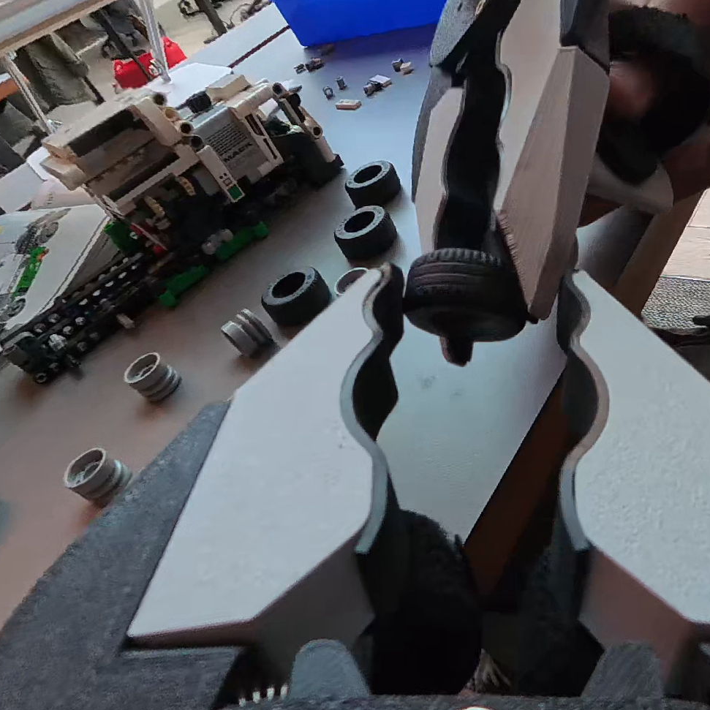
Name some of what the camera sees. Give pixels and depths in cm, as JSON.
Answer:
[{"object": "partly built white truck", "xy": [186, 161], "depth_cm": 33.7}, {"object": "tyre", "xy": [463, 296], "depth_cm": 13.0}]

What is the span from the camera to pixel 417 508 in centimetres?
18.6

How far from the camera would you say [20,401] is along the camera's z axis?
35.7 cm

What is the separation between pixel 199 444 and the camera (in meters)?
0.093

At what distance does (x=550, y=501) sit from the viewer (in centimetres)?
19.1

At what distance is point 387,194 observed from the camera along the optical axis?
0.329 m
